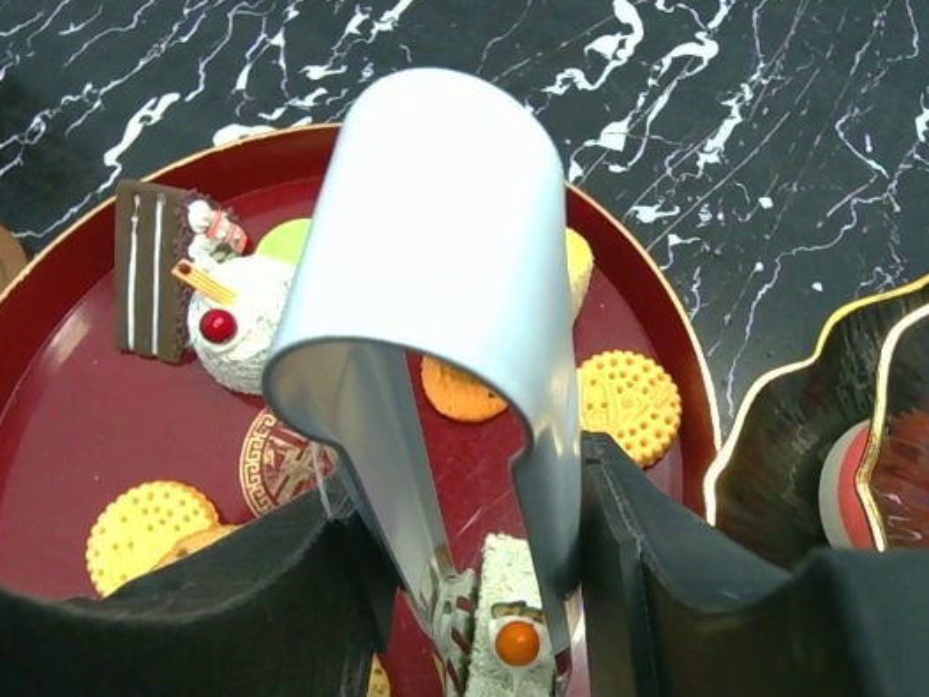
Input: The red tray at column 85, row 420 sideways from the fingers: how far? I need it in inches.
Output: left: 6.8 inches
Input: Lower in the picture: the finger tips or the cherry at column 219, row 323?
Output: the finger tips
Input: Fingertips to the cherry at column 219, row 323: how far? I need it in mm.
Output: approx. 173 millimetres
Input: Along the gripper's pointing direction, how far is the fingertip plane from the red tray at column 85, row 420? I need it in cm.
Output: approx. 10.1 centimetres
